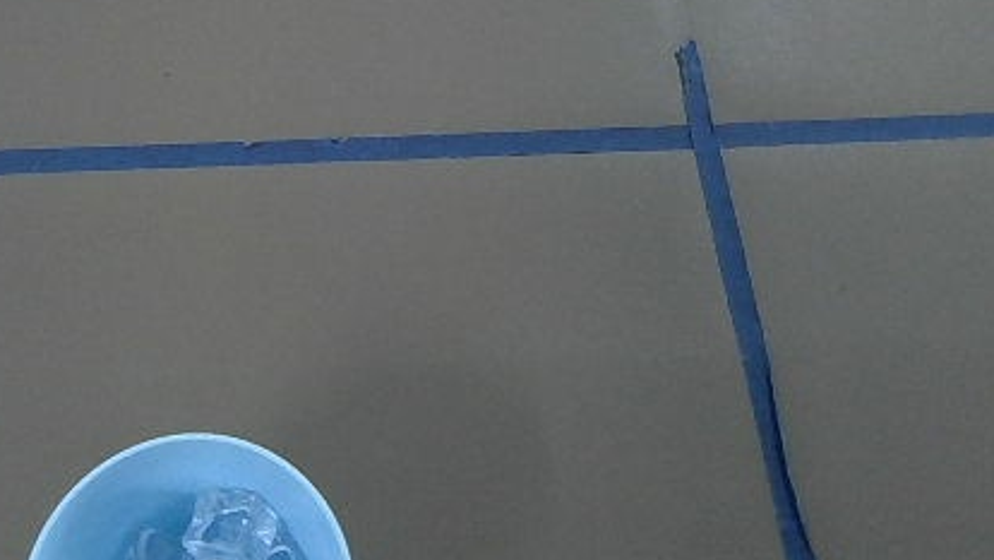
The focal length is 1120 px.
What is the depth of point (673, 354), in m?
0.371
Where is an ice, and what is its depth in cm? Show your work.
Location: (231, 539)
Edges: (192, 520), (272, 546)
Size in the image = √((272 − 192)² + (546 − 520)²) = 84 px
Real size ≈ 2.3 cm
Distance from the camera = focal length × real size ÷ size in the image = 1120 × 2.3 ÷ 84 = 30.7 cm
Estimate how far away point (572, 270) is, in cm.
38.3
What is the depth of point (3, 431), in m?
0.353
